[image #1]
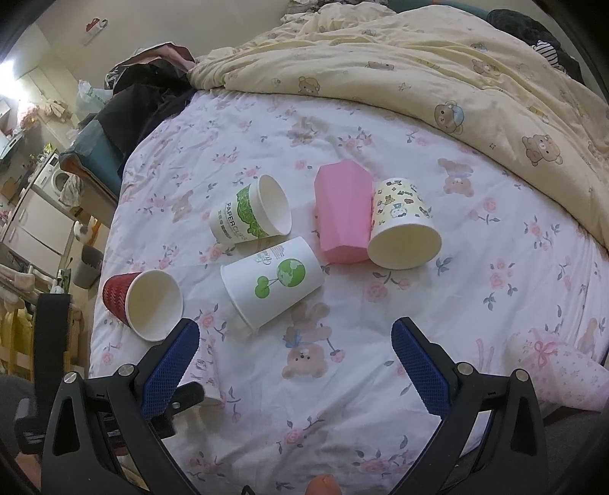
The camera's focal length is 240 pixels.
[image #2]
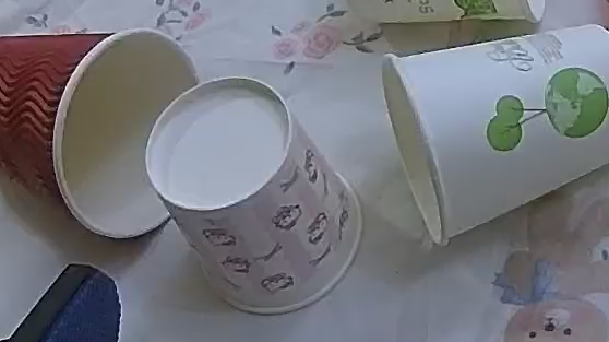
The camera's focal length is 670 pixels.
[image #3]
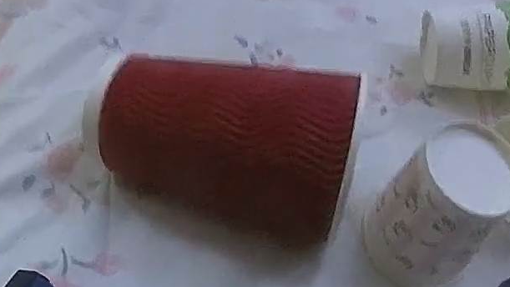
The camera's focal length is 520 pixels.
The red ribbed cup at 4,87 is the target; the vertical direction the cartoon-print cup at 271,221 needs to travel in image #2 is up.
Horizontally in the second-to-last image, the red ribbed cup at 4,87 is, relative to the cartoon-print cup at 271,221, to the left.
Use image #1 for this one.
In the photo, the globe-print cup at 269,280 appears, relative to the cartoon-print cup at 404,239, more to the left.
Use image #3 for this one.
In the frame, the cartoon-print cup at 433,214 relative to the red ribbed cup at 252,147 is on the right.
